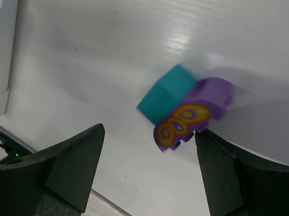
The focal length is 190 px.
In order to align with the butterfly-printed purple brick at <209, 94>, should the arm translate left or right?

Right.

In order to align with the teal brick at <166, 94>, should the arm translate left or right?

Right.

